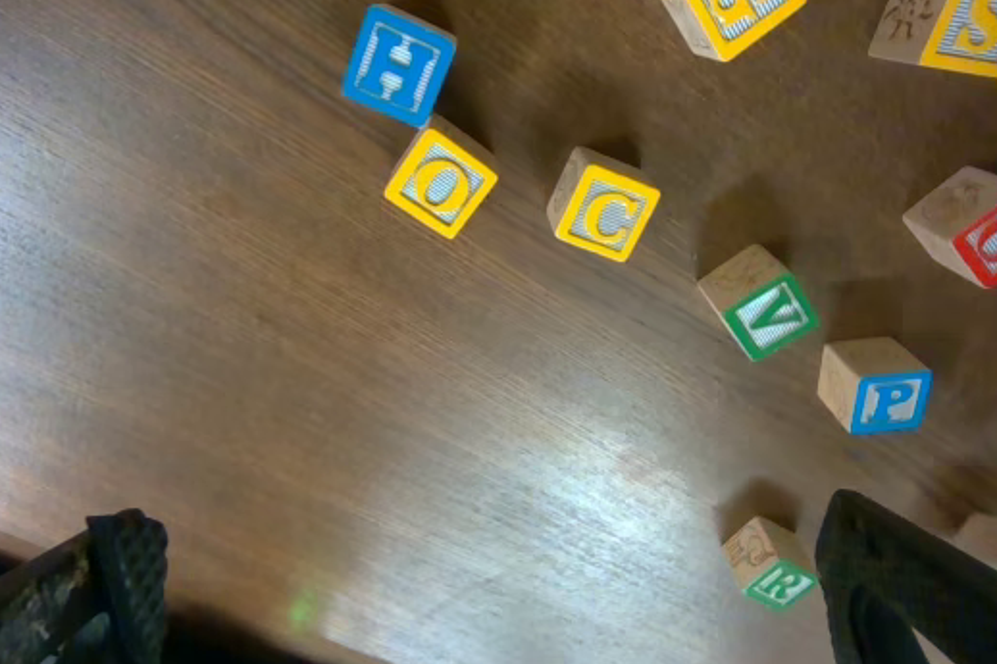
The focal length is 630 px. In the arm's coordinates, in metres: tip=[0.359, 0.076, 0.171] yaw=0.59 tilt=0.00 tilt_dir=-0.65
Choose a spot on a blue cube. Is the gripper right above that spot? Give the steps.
Blue cube: at (405, 49)
Spot straight below the gripper: (471, 208)
Error right in the picture ≈ -0.022 m
Error up in the picture ≈ 0.061 m
Picture right, in the arm's axes = (cos(yaw), sin(yaw)) = (cos(0.59), sin(0.59)) = (0.831, 0.556)
Picture up, in the arm's axes = (-sin(yaw), cos(yaw)) = (-0.556, 0.831)
Move = error right × picture right + error up × picture up = -0.022 × (0.831, 0.556) + 0.061 × (-0.556, 0.831) = (-0.052, 0.038) m
Target = tip + move = (0.359, 0.076) + (-0.052, 0.038) = (0.307, 0.114) m
Distance to move = √((-0.052)² + 0.038²) = 0.064 m
Lined up (within 0.02 m)? 0.064 ≥ 0.02, so no
